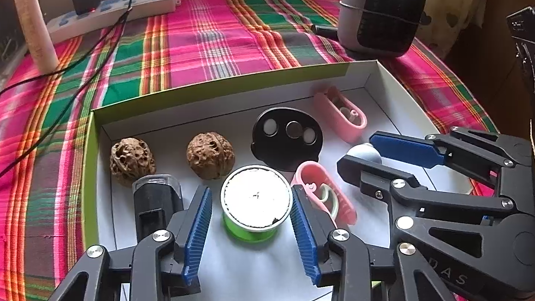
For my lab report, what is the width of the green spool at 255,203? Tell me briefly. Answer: Something like 3 cm.
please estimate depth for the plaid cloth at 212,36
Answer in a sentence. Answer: Its depth is about 25 cm.
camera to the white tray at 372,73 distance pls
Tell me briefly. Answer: 19 cm.
